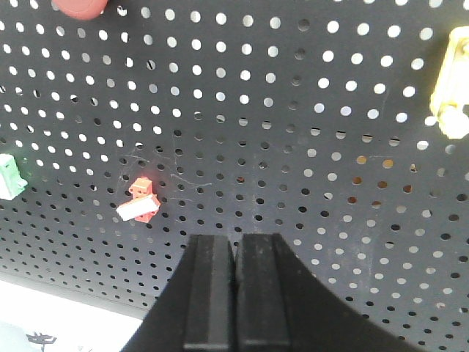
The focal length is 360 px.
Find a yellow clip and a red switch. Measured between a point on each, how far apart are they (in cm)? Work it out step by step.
Yellow clip: pixel (451, 83), depth ~ 18.6 cm
Red switch: pixel (140, 202), depth ~ 28.3 cm
Gap across the image ~ 19.6 cm
Depth gap = 28.3 - 18.6 = 9.7 cm
Straight-line distance = sqrt(gap across the image**2 + depth gap**2) = sqrt(19.6**2 + 9.7**2) = 21.9 cm
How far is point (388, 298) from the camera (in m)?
0.29
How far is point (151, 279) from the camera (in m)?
0.36
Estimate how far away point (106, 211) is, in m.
0.33
